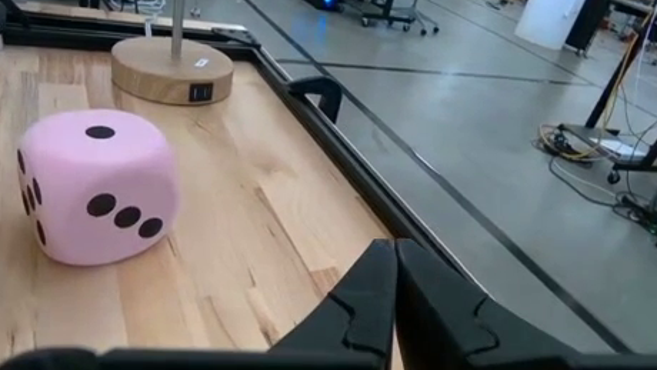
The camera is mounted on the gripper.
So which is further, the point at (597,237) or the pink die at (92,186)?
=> point at (597,237)
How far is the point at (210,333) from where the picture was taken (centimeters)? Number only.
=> 29.3
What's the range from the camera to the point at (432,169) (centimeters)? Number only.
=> 247.0
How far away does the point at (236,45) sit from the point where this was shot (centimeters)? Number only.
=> 70.2
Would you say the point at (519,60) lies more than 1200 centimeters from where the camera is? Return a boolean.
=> false
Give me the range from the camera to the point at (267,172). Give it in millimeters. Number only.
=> 462
